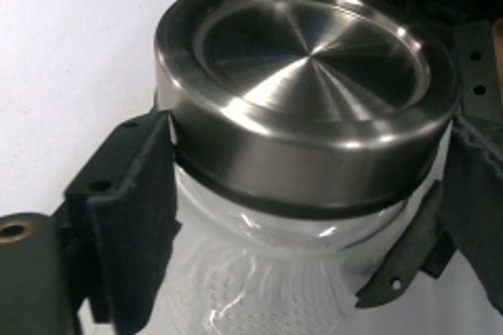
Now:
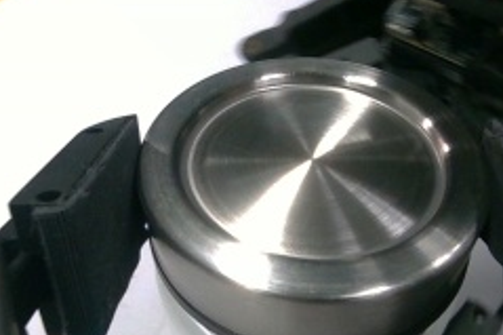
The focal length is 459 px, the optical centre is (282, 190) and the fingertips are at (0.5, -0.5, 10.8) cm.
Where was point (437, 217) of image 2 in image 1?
[414, 105]
